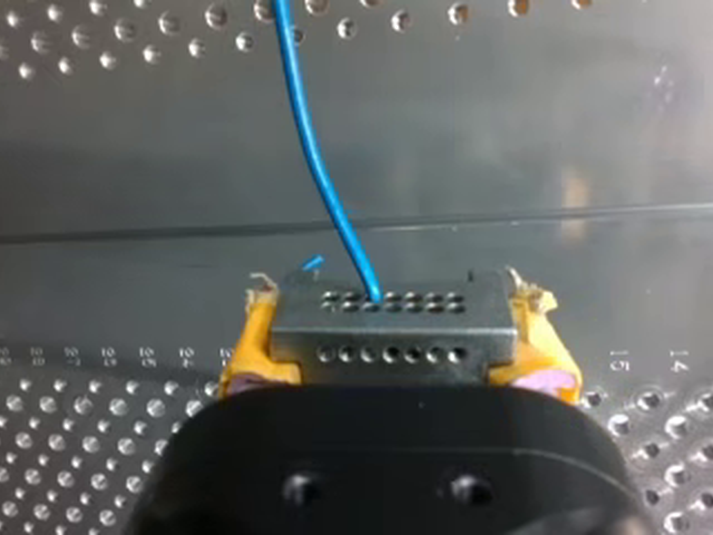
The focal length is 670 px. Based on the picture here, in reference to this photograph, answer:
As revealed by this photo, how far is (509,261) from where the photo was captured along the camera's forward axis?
0.876ft

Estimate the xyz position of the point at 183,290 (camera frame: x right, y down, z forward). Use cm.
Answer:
(-8.0, 1.1, 31.7)

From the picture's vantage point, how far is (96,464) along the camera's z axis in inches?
14.10

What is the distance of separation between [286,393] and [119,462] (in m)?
0.30

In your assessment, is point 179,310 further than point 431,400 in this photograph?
Yes

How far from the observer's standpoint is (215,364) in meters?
0.32

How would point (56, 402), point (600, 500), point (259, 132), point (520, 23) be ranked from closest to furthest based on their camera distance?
point (600, 500) < point (520, 23) < point (259, 132) < point (56, 402)

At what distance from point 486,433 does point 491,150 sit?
0.19 meters

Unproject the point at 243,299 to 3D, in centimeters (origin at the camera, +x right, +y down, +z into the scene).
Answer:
(-5.1, 1.5, 30.9)

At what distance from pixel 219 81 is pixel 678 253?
196mm

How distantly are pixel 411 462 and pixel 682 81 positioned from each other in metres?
0.21

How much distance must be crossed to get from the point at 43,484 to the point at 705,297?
0.34 metres

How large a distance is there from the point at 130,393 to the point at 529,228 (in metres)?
0.21

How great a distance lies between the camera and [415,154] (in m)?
0.27

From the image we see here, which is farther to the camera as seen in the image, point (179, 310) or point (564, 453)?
point (179, 310)

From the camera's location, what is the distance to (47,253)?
1.107ft

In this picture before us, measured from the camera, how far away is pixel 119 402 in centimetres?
34.6

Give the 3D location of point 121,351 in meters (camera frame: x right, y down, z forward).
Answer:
(-0.115, 0.041, 0.337)

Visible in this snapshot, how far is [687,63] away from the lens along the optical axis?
0.755 ft

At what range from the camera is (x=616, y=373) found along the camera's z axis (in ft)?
0.86

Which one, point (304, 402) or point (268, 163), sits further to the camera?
point (268, 163)

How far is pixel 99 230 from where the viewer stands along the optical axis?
1.065ft

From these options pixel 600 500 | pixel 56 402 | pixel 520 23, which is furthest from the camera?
pixel 56 402
